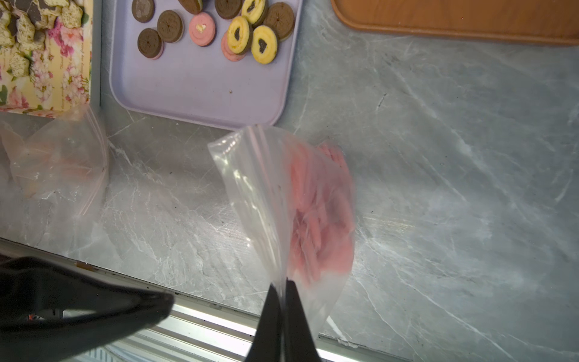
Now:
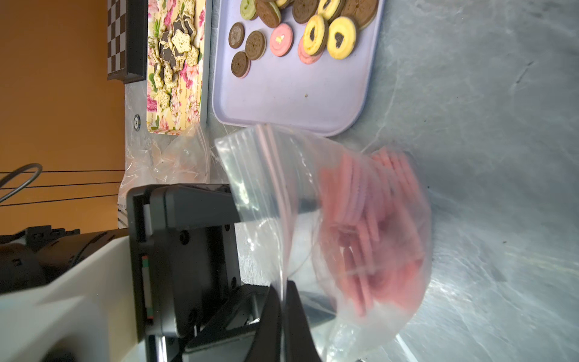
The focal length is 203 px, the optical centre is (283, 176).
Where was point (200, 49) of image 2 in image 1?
[85, 8]
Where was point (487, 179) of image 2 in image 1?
[363, 170]
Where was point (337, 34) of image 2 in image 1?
[261, 41]
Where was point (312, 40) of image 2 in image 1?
[237, 39]
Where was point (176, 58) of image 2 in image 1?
[42, 11]
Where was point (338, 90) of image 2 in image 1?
[261, 92]
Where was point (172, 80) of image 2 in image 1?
[34, 40]
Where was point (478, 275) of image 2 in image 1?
[359, 236]
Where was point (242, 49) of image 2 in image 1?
[153, 26]
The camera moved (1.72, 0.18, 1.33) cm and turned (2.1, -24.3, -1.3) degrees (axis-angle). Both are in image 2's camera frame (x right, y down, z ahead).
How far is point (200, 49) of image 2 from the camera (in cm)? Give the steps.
In image 1: (85, 8)
Lens distortion: small, but non-square pixels can throw off triangulation
Depth by eye ≈ 33.6 cm
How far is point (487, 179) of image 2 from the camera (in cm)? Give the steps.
In image 1: (363, 170)
Lens distortion: small
Without the rotation = (363, 170) rotated by (-2.1, 24.3, 1.3) degrees = (492, 180)
Shift in x = 492 - 487 = 5 px, too small to triangulate
Depth by eye ≈ 14.0 cm
